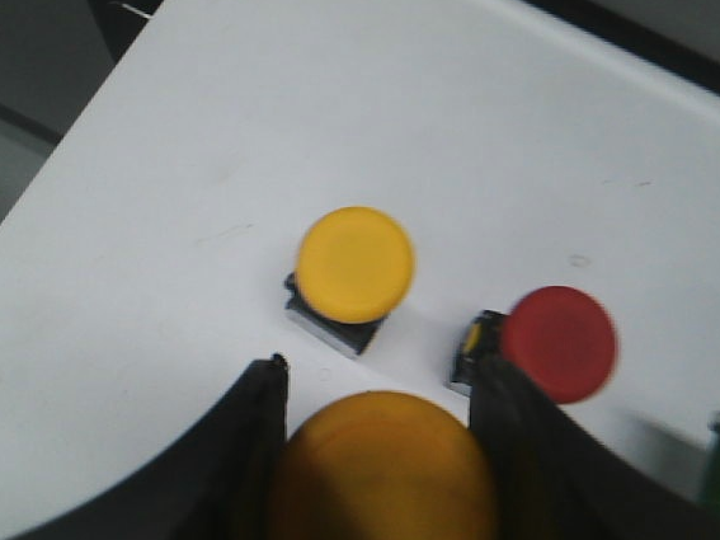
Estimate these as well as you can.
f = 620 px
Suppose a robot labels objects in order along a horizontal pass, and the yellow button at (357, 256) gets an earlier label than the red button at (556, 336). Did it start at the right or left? Left
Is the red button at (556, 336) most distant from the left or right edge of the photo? Left
